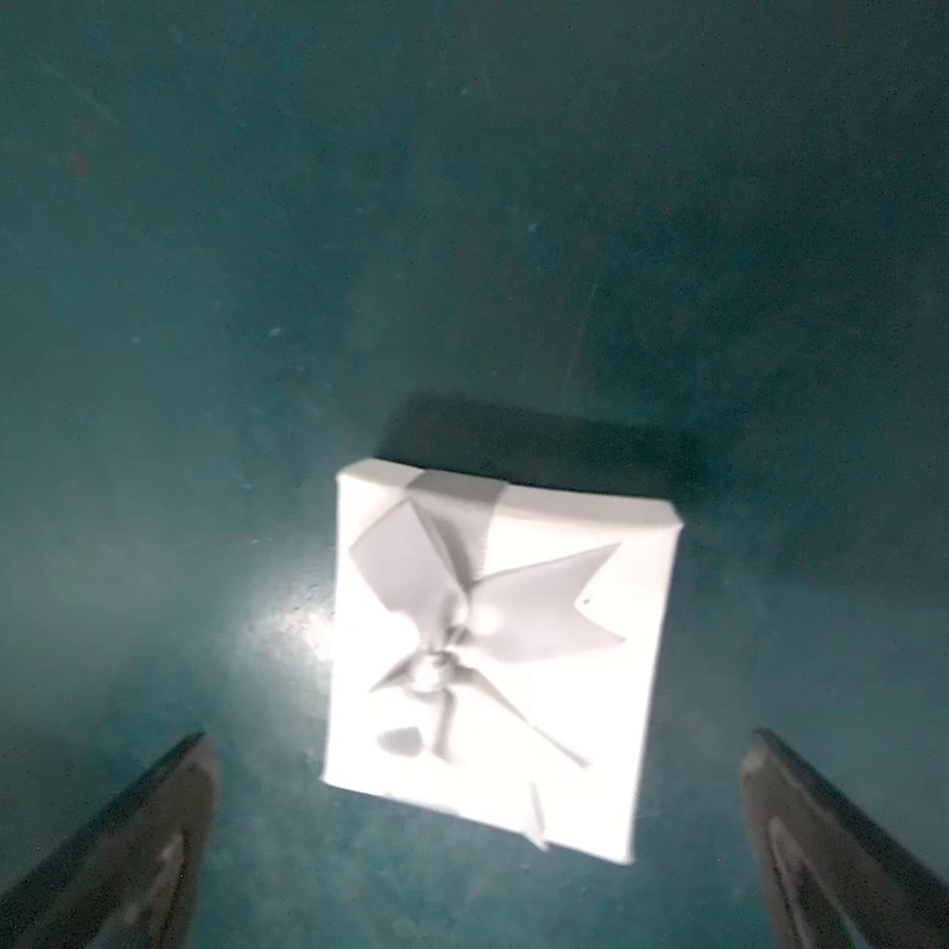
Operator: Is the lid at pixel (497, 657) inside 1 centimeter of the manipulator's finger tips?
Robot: no
